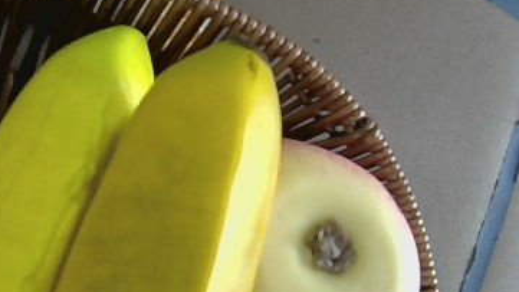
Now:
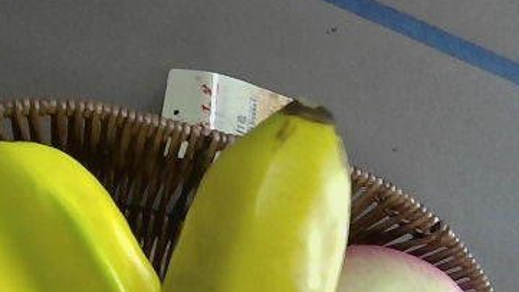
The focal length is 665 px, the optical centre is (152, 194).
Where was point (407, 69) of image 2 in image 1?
out of view
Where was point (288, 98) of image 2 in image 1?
out of view
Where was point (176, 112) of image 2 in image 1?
out of view
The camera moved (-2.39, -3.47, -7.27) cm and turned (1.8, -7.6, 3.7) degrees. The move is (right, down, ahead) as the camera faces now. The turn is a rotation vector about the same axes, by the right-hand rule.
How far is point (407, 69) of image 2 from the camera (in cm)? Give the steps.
In image 1: out of view, so can't triangulate
Depth ≈ 32.5 cm
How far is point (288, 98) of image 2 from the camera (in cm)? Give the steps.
In image 1: out of view, so can't triangulate
Depth ≈ 31.1 cm
